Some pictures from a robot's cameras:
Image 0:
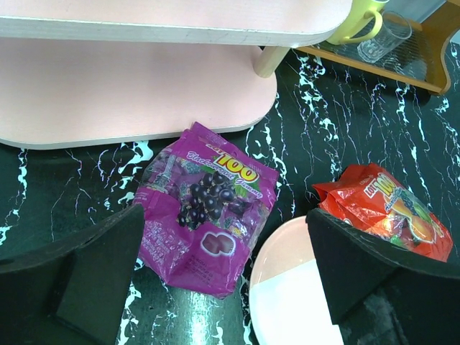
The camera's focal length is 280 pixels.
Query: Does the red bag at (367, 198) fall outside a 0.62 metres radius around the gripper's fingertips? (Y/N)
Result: N
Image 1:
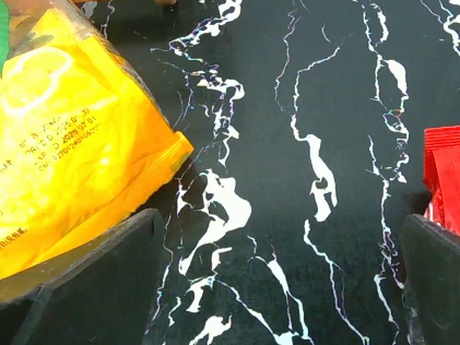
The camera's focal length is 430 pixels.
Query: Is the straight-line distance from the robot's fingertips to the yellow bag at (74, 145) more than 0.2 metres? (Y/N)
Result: N
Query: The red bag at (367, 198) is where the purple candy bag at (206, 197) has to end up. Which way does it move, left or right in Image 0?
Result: right
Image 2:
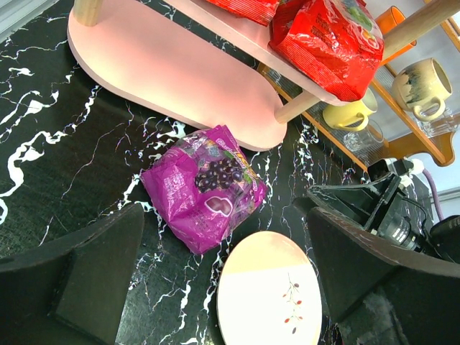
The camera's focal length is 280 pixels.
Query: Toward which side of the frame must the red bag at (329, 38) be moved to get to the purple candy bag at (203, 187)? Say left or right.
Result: left
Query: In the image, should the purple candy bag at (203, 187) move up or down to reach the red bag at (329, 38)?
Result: up
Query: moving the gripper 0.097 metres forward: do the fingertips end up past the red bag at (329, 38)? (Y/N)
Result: N
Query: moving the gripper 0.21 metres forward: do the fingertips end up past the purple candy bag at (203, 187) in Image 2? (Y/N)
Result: Y
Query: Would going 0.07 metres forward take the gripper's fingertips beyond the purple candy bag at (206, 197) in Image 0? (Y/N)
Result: N
